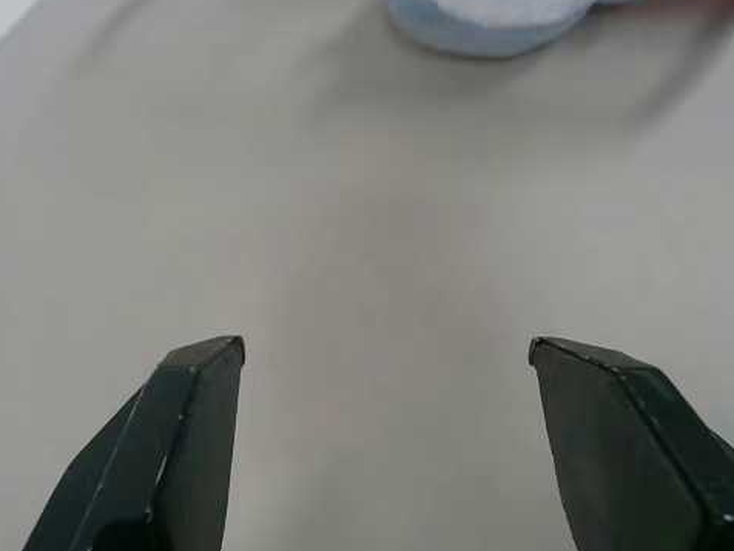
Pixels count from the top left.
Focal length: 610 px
Estimate the distance between the camera and point (557, 385).
(a) 96 millimetres
(b) 200 millimetres
(c) 138 millimetres
a
point (238, 340) vs point (642, 500), which is further away
(a) point (238, 340)
(b) point (642, 500)
a
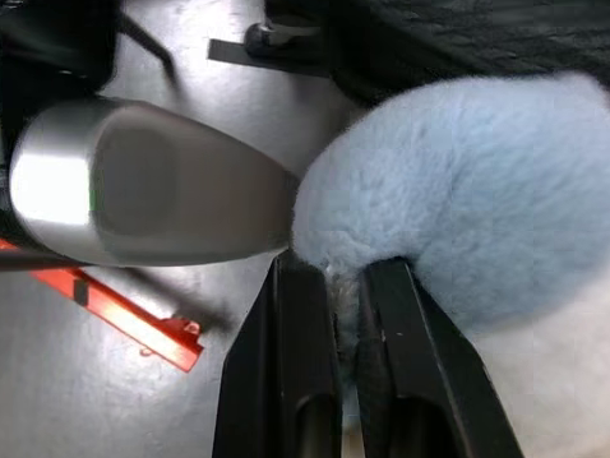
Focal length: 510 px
Estimate the distance between the camera and point (410, 169).
(a) 135 millimetres
(b) 52 millimetres
(c) 84 millimetres
c
point (192, 0) vs point (160, 148), which is further away
(a) point (192, 0)
(b) point (160, 148)
a
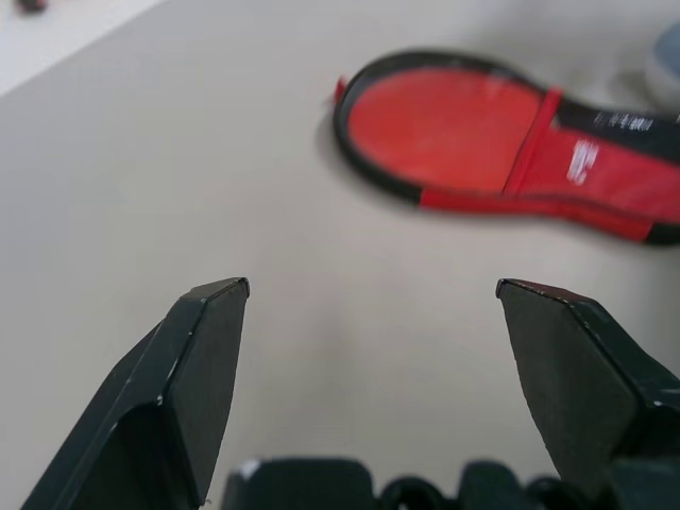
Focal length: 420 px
Estimate the distance between the camera and point (133, 377).
(a) 115 millimetres
(b) 214 millimetres
(c) 61 millimetres
c
point (537, 218) vs point (623, 388), which is further away
(a) point (537, 218)
(b) point (623, 388)
a
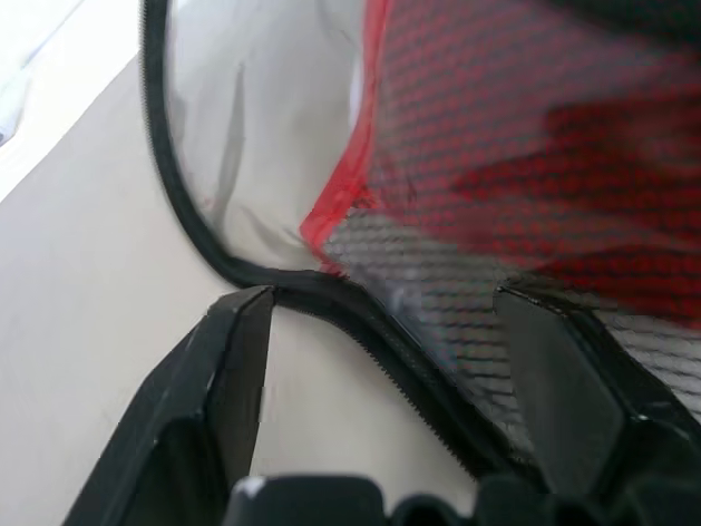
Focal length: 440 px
Estimate the distance between the camera and point (256, 422).
(a) 156 millimetres
(b) 83 millimetres
(c) 24 millimetres
(d) 44 millimetres
b
point (201, 372) vs point (356, 179), which is further away
(a) point (356, 179)
(b) point (201, 372)
a
